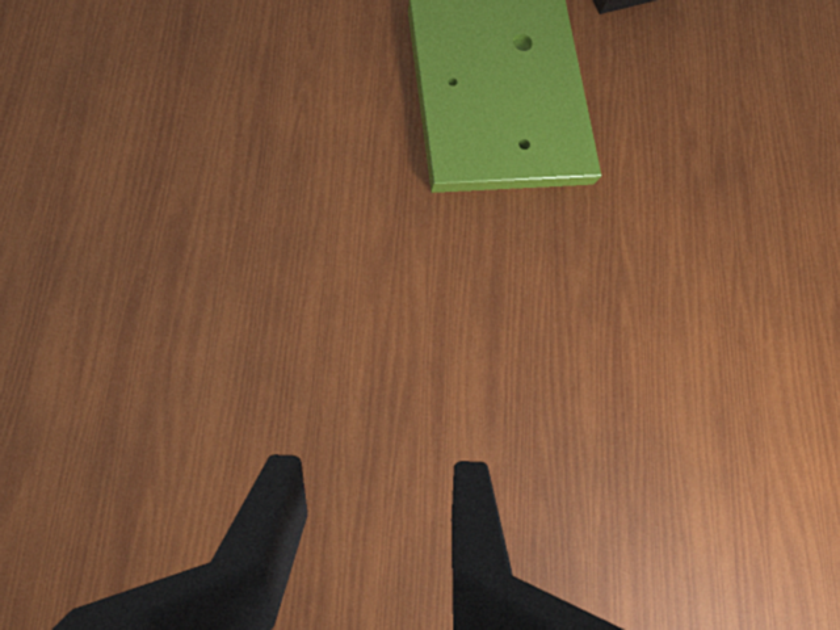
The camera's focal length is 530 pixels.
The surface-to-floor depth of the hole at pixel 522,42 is 0.4 cm.
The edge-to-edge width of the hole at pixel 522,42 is 1.2 cm.
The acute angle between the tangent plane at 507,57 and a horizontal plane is 0 deg.
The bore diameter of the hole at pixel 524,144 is 0.7 cm.
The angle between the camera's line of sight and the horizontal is 75 deg.
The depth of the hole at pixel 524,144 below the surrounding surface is 0.8 cm.
